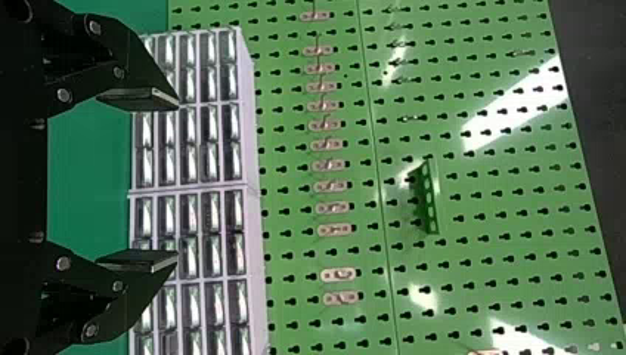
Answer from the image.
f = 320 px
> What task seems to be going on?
A robot gripper seems to be working at a pegboard, perhaps to place or remove the parts on it.
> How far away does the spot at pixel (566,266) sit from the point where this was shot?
0.700 meters.
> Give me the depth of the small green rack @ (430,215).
0.686 meters.
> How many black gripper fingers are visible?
Two fingers
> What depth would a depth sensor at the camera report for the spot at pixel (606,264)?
0.695 meters.
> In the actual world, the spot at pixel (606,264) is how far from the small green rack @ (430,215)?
0.408 meters.
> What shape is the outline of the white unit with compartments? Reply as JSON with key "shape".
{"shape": "rectangular"}
